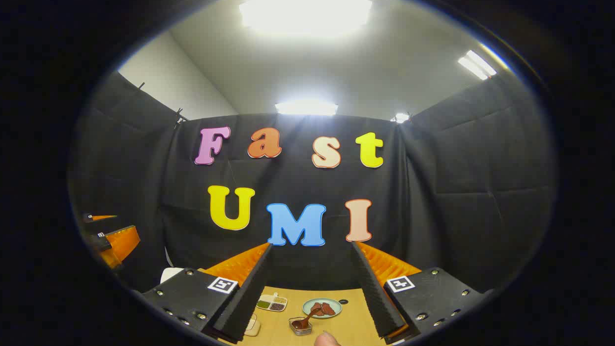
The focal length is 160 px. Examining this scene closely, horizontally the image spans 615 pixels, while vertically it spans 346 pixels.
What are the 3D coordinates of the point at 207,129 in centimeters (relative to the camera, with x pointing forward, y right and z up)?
(99.3, -76.3, 38.4)

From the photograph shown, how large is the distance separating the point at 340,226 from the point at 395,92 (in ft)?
8.64

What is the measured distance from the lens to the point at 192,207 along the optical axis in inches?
33.05

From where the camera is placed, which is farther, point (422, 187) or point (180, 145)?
point (180, 145)

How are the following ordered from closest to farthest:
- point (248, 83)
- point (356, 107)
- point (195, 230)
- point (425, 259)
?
point (425, 259)
point (195, 230)
point (248, 83)
point (356, 107)

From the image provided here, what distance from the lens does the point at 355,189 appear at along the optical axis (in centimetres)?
96.3

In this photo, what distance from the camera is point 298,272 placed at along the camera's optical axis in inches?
31.91

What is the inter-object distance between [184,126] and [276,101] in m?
2.12

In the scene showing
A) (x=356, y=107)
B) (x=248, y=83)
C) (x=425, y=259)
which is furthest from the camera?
(x=356, y=107)

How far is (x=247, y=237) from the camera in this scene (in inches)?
33.92

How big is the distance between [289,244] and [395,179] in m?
0.84

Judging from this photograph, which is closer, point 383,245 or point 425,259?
point 425,259

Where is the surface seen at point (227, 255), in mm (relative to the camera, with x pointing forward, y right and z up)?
(820, -535, -609)

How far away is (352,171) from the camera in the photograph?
99.8cm

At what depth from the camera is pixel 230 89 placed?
7.367 ft

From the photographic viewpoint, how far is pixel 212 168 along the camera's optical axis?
931 millimetres

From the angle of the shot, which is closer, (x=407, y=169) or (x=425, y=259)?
(x=425, y=259)

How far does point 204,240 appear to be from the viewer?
2.662 ft

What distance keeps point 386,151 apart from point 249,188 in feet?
3.22

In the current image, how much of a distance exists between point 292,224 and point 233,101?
297.1 cm

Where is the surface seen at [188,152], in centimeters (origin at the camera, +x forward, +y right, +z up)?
(92.3, -87.9, 18.1)

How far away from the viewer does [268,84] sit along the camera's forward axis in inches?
87.69

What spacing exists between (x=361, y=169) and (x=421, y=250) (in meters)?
0.72
